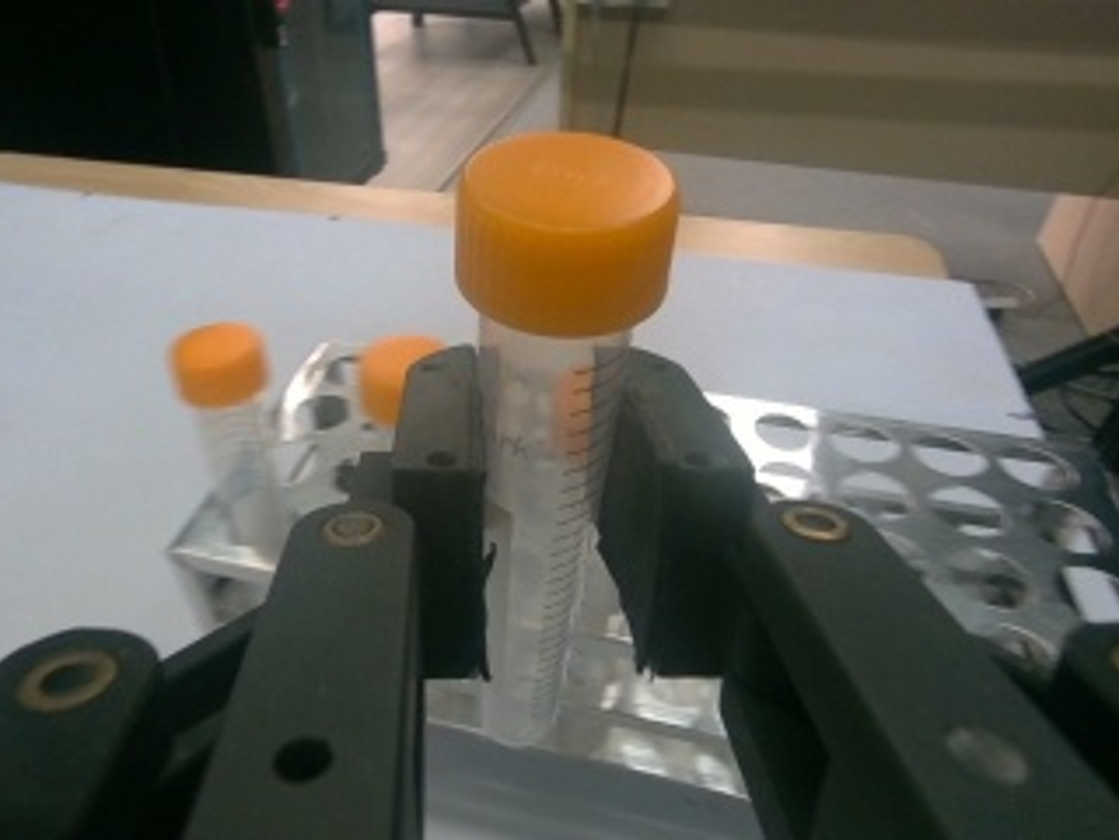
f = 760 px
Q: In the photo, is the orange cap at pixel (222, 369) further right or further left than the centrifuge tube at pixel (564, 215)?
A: Left
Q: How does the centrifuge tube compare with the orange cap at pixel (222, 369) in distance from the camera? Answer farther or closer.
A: Closer
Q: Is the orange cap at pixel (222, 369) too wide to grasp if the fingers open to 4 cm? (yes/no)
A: No
